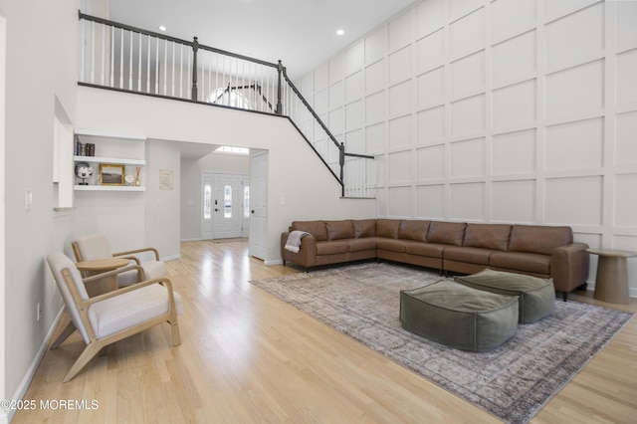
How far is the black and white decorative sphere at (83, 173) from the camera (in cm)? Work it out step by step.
Opposite edges: (83, 162), (83, 185)
True size ≈ 31.2 cm
Size in pixels = 185 - 162 = 23 px
Focal length ≈ 300 px
Distance = focal length * true size / size in pixels = 300 * 31.2 / 23 = 407.0 cm
